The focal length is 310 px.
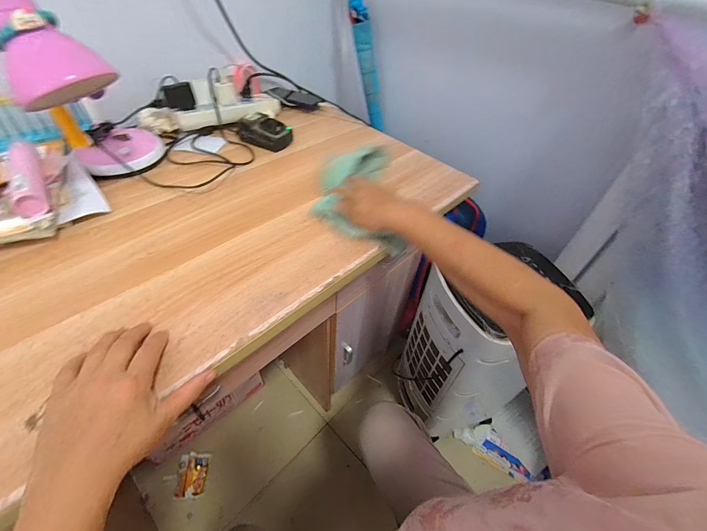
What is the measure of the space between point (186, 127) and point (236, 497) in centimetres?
91.6

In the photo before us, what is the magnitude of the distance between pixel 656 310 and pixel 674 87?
1.164ft

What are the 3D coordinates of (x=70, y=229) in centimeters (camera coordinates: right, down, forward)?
(-40.4, -5.1, 44.6)

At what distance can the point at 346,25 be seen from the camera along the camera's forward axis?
88.7 cm

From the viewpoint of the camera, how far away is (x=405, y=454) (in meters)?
0.519

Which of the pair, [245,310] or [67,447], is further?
[245,310]

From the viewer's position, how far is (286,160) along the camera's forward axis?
0.623m

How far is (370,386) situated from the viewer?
3.384 ft

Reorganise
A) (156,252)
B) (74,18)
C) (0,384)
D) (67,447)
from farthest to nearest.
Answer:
(74,18), (156,252), (0,384), (67,447)

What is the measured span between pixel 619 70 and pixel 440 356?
596 mm

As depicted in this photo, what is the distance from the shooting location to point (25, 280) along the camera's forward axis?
0.382 metres

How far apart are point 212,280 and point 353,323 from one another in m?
0.339

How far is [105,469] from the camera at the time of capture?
24.4 centimetres

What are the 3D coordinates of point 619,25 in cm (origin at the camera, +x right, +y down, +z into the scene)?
(42.7, -38.6, 50.4)

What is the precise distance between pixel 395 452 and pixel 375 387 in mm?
521

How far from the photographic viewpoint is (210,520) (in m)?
0.790

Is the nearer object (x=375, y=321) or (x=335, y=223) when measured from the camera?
(x=335, y=223)

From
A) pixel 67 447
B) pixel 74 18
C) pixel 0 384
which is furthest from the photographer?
pixel 74 18

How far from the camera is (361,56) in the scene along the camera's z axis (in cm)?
83.4

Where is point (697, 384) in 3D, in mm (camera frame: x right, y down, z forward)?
(635, 221, 579)

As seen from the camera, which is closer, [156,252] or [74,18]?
[156,252]

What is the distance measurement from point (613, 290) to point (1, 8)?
3.154 feet

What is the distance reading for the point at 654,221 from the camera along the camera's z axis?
509mm
